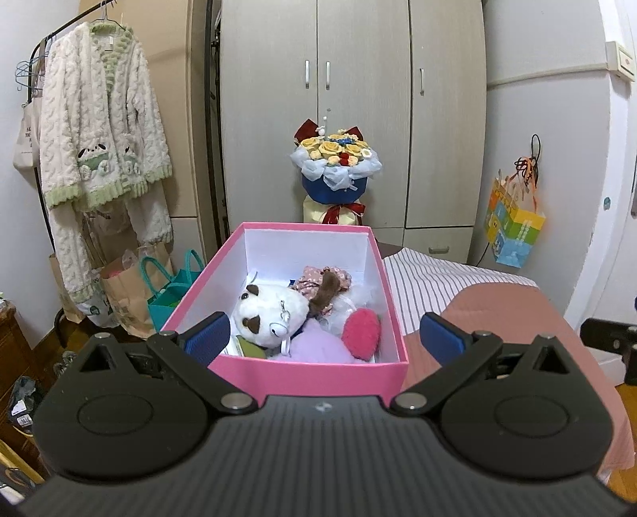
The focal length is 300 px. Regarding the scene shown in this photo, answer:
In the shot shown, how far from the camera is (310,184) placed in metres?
0.84

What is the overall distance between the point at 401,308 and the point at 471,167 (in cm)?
91.4

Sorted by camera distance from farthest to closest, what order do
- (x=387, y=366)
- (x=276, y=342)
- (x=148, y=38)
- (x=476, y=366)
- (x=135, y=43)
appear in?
(x=148, y=38)
(x=135, y=43)
(x=276, y=342)
(x=387, y=366)
(x=476, y=366)

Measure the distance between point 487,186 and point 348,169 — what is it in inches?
27.35

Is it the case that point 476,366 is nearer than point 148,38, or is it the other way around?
point 476,366

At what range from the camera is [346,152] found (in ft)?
2.65

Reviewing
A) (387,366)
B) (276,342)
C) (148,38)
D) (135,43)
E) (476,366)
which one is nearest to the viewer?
(476,366)

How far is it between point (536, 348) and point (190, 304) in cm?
28.3

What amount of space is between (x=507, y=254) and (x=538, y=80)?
0.60 metres

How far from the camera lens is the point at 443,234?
1197 mm

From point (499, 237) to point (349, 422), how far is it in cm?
95.3

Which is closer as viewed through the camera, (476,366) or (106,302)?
(476,366)

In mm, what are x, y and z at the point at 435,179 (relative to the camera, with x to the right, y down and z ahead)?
(452, -260, 1097)

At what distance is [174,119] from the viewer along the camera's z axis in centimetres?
101.8

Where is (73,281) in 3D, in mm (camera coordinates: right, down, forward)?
(-800, 117, 705)

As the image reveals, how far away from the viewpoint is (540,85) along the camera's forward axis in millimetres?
656

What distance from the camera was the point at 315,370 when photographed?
0.20m

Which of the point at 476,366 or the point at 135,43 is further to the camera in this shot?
the point at 135,43

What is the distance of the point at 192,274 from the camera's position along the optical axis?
1099 millimetres

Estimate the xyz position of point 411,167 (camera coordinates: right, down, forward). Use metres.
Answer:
(0.341, -0.296, 1.073)

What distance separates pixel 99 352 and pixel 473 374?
114 millimetres

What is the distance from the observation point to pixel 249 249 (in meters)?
0.47

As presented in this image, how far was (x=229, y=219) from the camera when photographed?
43.69 inches
